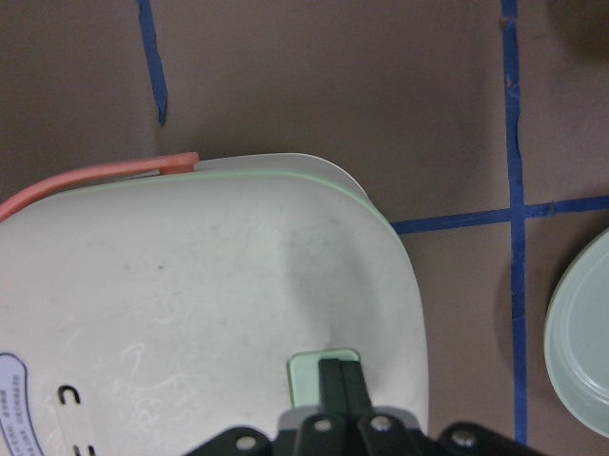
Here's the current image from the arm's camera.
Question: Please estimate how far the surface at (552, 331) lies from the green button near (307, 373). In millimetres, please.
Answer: Roughly 254 mm in a straight line.

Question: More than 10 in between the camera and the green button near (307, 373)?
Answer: No

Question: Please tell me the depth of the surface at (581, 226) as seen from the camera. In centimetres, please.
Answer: The surface at (581, 226) sits about 32.6 cm away.

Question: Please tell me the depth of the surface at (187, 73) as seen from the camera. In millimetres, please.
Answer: Depth: 313 mm.

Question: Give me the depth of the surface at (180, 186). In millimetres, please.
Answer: It's about 160 mm away.

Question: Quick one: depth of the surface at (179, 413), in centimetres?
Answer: Looks like 16.0 cm.

